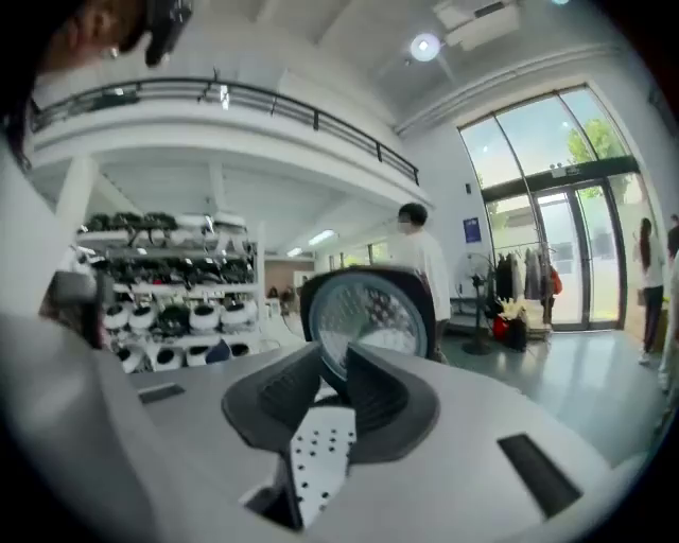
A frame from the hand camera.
The camera sees pixel 424,193 at a depth of 2.98 m.
The direct distance between pixel 375,298 and pixel 265,185 works out to 2.61 m.
Seen from the camera, pixel 221,198 lies at a depth of 2.02 m.
Between pixel 212,249 and pixel 265,185, the more distant from the lens is pixel 265,185.
Seen from the camera, pixel 472,220 lies at a depth of 2.54 m.
Pixel 257,215 sits 3.16 m from the camera.
